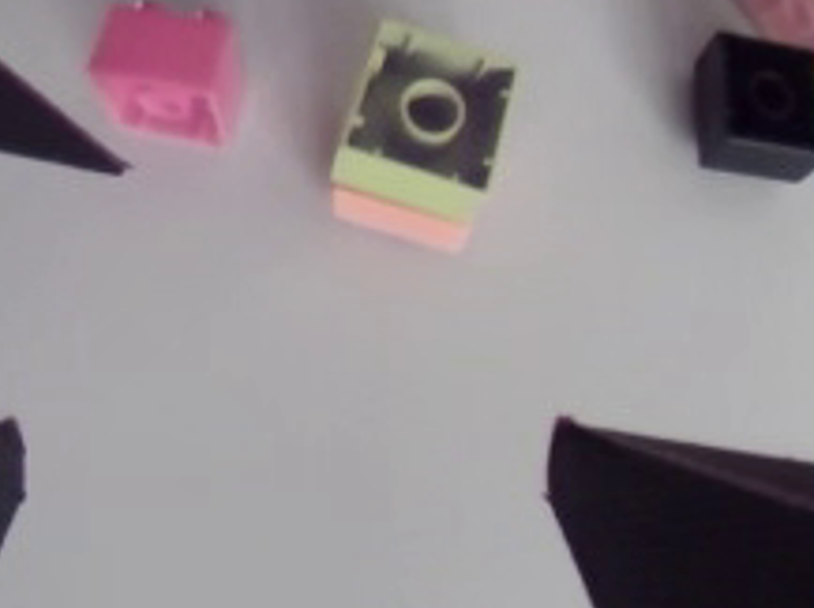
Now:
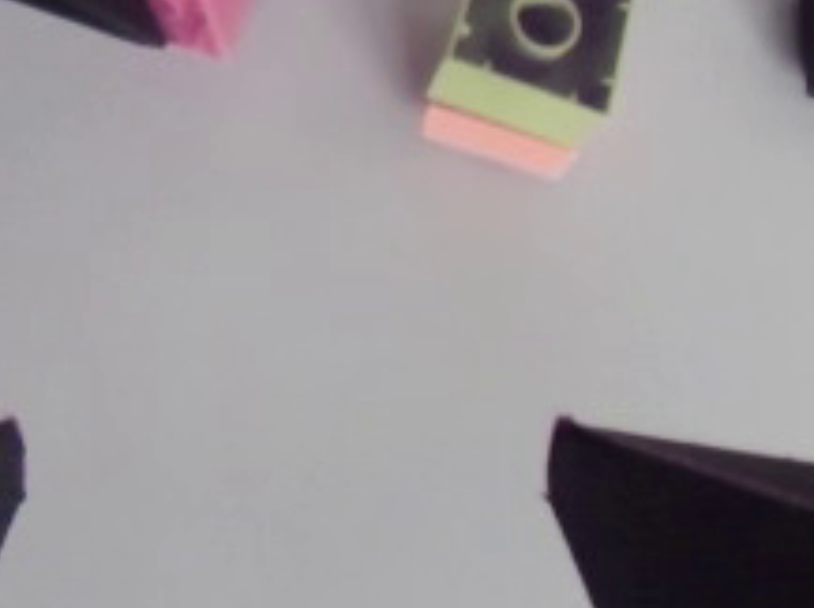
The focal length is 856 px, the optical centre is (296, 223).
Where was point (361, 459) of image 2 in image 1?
[279, 507]
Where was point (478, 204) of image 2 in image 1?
[385, 276]
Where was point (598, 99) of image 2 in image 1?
[479, 179]
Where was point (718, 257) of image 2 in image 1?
[612, 319]
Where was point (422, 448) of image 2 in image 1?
[334, 497]
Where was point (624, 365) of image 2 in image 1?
[523, 420]
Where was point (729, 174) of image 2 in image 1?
[623, 243]
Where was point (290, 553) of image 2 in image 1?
[216, 592]
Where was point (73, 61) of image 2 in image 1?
hidden
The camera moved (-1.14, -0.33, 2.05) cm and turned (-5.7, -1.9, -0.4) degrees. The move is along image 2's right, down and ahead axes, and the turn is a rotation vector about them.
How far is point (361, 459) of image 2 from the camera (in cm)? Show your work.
Match in image 1: (279, 507)
Lens distortion: too large to triangulate
Estimated depth ≈ 17.3 cm
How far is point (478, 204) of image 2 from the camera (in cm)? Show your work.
Match in image 1: (385, 276)
Lens distortion: small
Without the rotation = (385, 276) rotated by (5.7, 1.9, 0.4) degrees = (414, 192)
Disparity in x = 414 - 478 = -64 px
Pixels from centre = 414 - 296 = 118 px
Depth = (focal length * move right - pixels from centre * move ahead) / disparity = (856 * (-1.14) - 118 * 2.05) / (-64) = (-975.84 - 241.9) / (-64) = -1217.74 / (-64) = 19.0 cm
